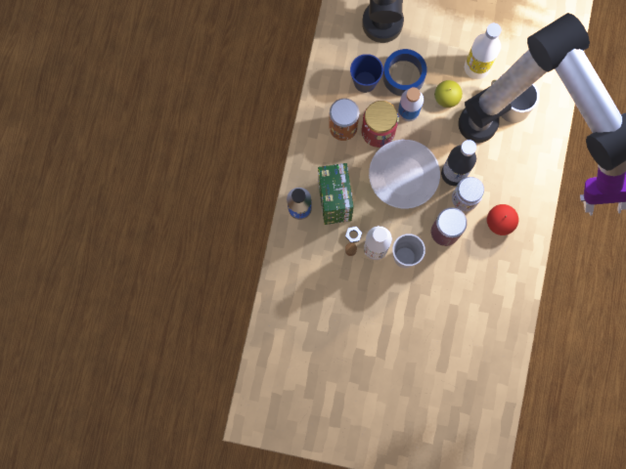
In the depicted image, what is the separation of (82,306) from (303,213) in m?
1.151

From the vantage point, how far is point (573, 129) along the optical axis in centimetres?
312.7

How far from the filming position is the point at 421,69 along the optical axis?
2260 millimetres

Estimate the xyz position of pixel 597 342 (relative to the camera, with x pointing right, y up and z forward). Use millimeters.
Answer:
(875, -333, 3009)

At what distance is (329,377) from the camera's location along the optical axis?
217.0 centimetres

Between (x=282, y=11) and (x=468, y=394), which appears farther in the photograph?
(x=282, y=11)

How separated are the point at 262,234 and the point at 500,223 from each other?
108.0 centimetres

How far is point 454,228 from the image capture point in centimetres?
210.2

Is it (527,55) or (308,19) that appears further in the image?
(308,19)

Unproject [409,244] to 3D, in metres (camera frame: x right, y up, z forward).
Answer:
(0.215, -0.023, 2.185)

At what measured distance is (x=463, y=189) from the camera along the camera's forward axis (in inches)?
84.30

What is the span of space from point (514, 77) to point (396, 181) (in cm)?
49.7

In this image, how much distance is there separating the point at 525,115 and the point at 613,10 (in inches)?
46.74

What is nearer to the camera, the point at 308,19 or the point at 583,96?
the point at 583,96

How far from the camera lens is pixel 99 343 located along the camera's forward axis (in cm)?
302.4

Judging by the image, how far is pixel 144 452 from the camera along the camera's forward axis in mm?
2965

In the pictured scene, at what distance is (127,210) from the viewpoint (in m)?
3.096
